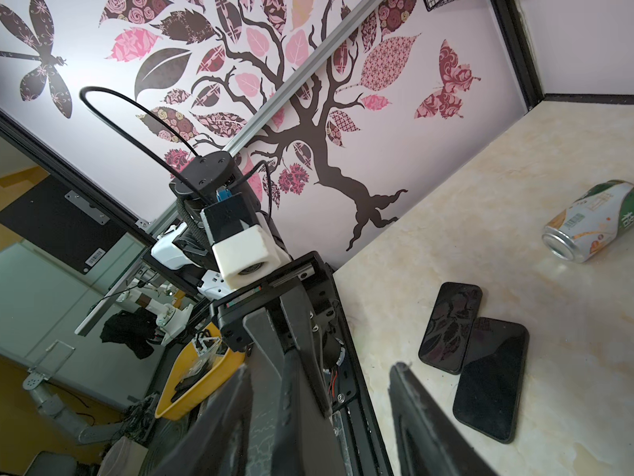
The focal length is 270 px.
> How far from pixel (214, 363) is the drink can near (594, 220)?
Estimated: 99.3 cm.
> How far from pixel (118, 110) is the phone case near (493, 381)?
Estimated: 87.8 cm.
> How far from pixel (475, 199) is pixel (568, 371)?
Estimated: 36.7 cm.
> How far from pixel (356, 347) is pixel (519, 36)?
Estimated: 80.4 cm.
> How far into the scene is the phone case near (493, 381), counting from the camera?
The phone case near (493, 381) sits about 37.7 cm away.
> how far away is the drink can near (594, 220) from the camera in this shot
Roughly 36.5 cm from the viewpoint.
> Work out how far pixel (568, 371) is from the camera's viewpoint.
Its depth is about 33.9 cm.
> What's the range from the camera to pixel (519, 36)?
About 63.3 cm from the camera.
